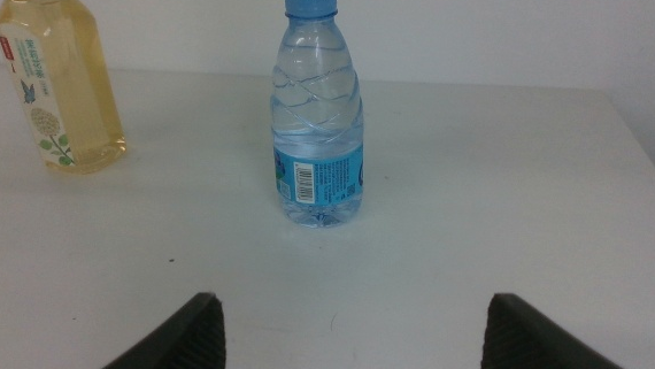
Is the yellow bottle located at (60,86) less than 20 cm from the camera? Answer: No.
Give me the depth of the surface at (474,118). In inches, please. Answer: 21.7 in.
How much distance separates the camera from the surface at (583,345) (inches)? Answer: 3.6 in.
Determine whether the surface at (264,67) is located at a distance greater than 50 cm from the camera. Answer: Yes.
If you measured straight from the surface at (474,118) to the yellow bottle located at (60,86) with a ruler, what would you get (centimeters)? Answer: 39.2 cm.
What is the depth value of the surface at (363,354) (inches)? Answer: 11.7 in.
